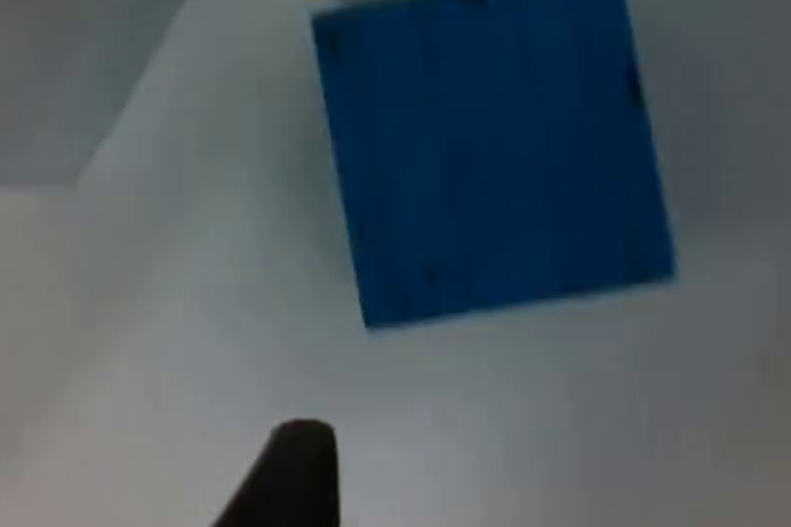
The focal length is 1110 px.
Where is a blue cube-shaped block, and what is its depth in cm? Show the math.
Location: (491, 138)
Opposite edges: (339, 174), (647, 118)
Span in pixels = √((647 - 339)² + (174 - 118)²) = 313 px
True span ≈ 4.9 cm
Distance from the camera = focal length · true span / span in pixels = 1110 · 4.9 / 313 = 17.4 cm
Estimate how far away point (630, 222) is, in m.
0.173
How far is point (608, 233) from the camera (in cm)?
17.2
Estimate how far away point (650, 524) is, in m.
0.219
